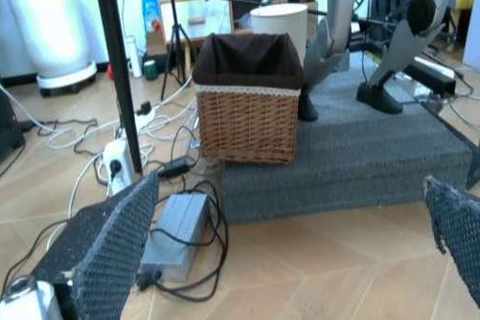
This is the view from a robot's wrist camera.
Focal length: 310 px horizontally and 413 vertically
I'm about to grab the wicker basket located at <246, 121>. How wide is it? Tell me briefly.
It's about 294 millimetres across.
